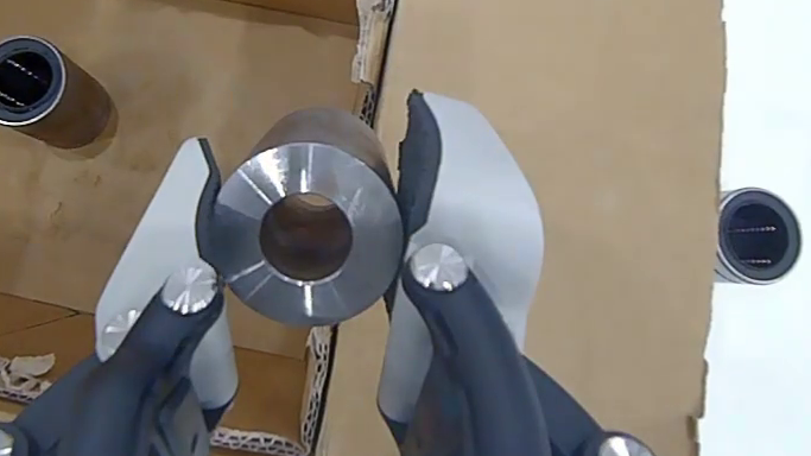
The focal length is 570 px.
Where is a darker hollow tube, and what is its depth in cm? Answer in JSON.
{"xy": [27, 87], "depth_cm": 32.2}
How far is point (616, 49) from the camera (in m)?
0.210
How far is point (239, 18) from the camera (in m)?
0.379
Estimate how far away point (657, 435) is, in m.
0.182
